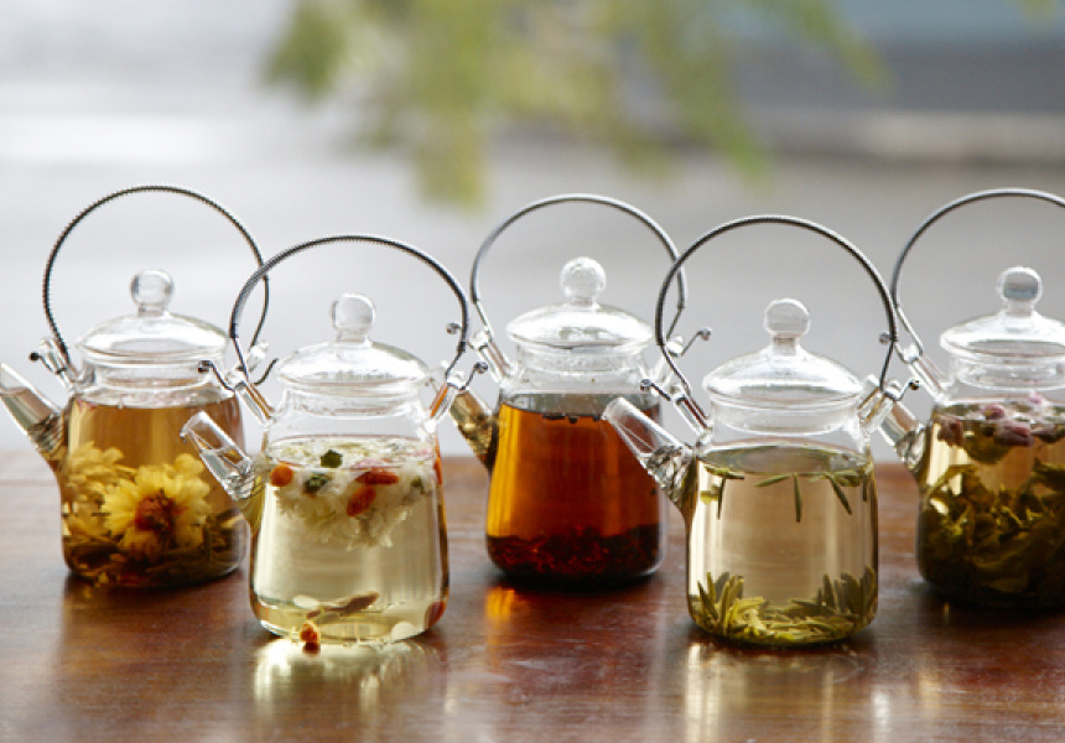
For the metal handle located at (786, 222), the width is eight centimetres.
The teapot lid located at (783, 369) is approximately five centimetres in width.
Comparing the metal wire loop located at (358, 240) and the teapot with green leaves located at (772, 476), the one that measures more along its longest axis is the teapot with green leaves.
In the real world, the longest dimension of the teapot with white flowers located at (342, 477) is about fifteen centimetres.
